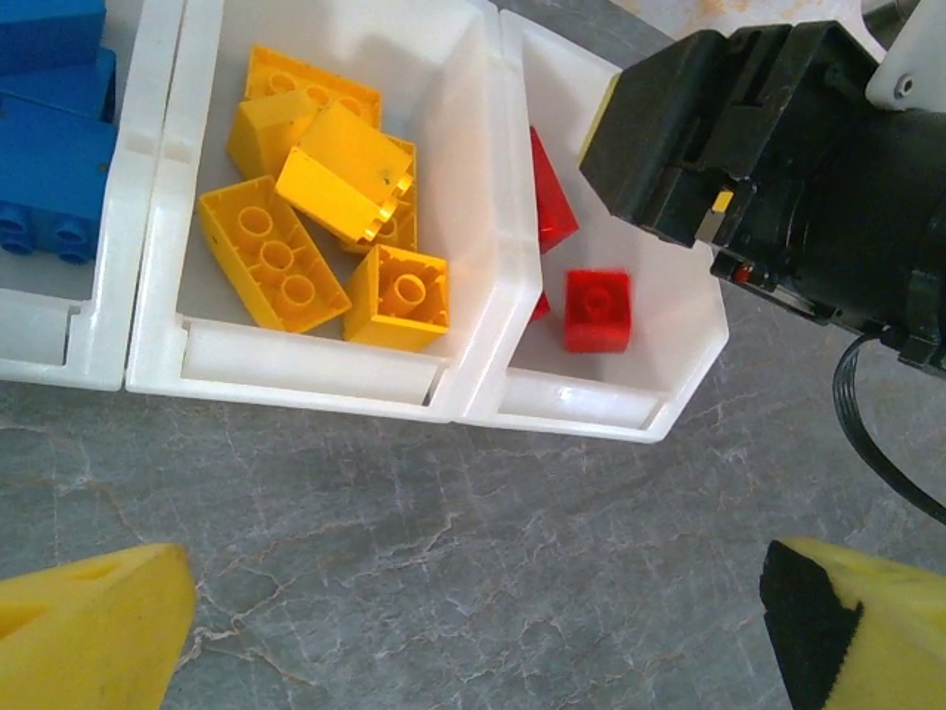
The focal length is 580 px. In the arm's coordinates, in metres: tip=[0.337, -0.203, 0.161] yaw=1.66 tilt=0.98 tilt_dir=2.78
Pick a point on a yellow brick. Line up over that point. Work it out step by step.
Yellow brick: pixel (263, 250)
Where the gripper would land: (257, 585)
Error right in the picture ~ -0.019 m
Error up in the picture ~ 0.121 m
Picture right, in the arm's axes = (cos(yaw), sin(yaw)) = (cos(1.66), sin(1.66)) = (-0.089, 0.996)
Picture up, in the arm's axes = (-sin(yaw), cos(yaw)) = (-0.996, -0.089)
Move = error right * picture right + error up * picture up = -0.019 * (-0.089, 0.996) + 0.121 * (-0.996, -0.089) = (-0.119, -0.030) m
Goal = tip + move = (0.337, -0.203) + (-0.119, -0.030) = (0.218, -0.233) m
Length of the move = sqrt((-0.119)**2 + (-0.030)**2) = 0.123 m
Lined up already (within 0.02 m)? 0.123 >= 0.02, so no
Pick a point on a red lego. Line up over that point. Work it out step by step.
Red lego: pixel (599, 295)
Where the gripper would land: (257, 585)
Error right in the picture ~ 0.143 m
Error up in the picture ~ 0.139 m
Picture right, in the arm's axes = (cos(yaw), sin(yaw)) = (cos(1.66), sin(1.66)) = (-0.089, 0.996)
Picture up, in the arm's axes = (-sin(yaw), cos(yaw)) = (-0.996, -0.089)
Move = error right * picture right + error up * picture up = 0.143 * (-0.089, 0.996) + 0.139 * (-0.996, -0.089) = (-0.151, 0.130) m
Goal = tip + move = (0.337, -0.203) + (-0.151, 0.130) = (0.186, -0.073) m
Length of the move = sqrt((-0.151)**2 + 0.130**2) = 0.199 m
Lined up already (within 0.02 m)? 0.199 >= 0.02, so no
